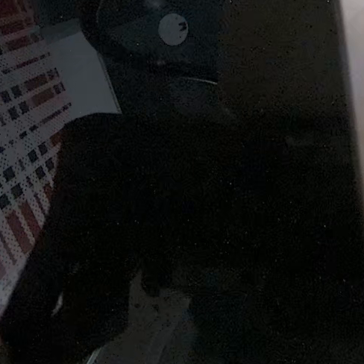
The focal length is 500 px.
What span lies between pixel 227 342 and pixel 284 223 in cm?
2.8

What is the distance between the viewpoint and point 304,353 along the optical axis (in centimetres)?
10.8

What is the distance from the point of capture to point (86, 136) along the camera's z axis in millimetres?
95

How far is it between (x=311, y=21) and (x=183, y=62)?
0.02 m

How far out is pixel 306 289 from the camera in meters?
0.10

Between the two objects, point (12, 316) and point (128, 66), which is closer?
point (128, 66)

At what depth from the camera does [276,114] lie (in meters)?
0.09

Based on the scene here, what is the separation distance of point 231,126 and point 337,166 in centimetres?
2.1

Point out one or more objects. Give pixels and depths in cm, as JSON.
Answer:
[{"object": "black phone", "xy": [185, 195], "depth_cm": 9.8}]

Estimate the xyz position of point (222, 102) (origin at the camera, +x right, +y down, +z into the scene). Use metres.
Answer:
(0.008, -0.014, 0.090)

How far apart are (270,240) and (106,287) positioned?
3.4 cm

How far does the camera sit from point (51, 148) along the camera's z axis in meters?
0.10

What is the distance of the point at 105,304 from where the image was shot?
109 millimetres

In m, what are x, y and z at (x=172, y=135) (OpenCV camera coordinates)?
(-0.001, -0.008, 0.093)

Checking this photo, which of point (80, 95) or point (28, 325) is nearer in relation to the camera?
point (80, 95)

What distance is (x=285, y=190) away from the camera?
0.311ft

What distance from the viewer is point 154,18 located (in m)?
0.09
